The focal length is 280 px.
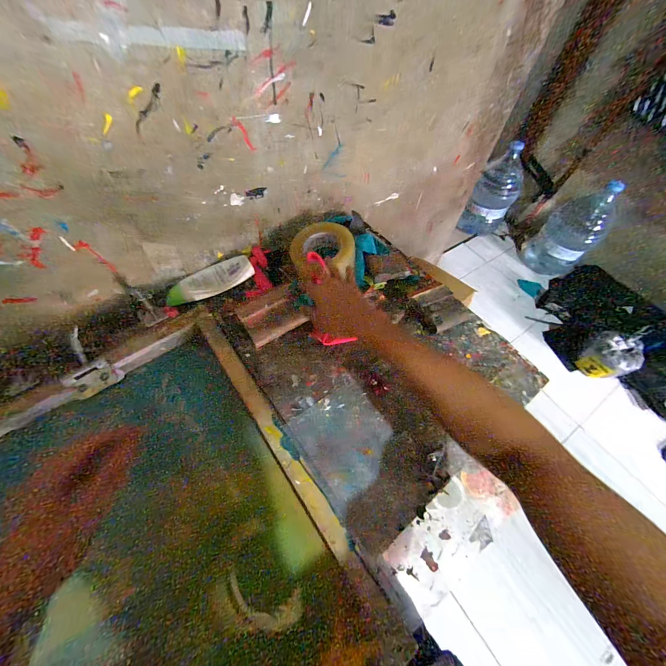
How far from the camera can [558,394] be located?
1274 mm

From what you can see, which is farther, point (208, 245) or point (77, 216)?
point (208, 245)

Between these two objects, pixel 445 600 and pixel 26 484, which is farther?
pixel 445 600

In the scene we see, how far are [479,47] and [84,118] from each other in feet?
2.313

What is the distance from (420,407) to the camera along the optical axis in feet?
1.533

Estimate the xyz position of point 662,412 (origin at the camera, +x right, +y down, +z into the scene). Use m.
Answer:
(1.366, 0.327, 1.171)

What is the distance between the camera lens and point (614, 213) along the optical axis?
1.184 metres

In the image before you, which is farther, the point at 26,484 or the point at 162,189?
the point at 162,189

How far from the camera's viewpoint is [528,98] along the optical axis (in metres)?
1.253

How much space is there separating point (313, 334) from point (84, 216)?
384 millimetres

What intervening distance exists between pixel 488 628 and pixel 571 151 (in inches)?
70.71

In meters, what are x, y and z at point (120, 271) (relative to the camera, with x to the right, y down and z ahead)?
(-0.371, -0.107, 0.493)

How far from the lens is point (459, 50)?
1.791 feet

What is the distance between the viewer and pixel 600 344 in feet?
3.756

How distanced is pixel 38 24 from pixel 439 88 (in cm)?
62.9

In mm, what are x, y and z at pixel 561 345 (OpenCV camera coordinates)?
(1035, 56, 1280)

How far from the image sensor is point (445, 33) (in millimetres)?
507

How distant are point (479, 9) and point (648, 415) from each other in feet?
4.757

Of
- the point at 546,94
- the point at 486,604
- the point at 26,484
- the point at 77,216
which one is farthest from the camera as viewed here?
the point at 546,94

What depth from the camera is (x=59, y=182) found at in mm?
367

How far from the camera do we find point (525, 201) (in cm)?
145.2

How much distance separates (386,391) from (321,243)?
0.317 m

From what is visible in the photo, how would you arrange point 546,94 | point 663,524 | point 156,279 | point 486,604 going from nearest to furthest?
point 156,279, point 486,604, point 663,524, point 546,94
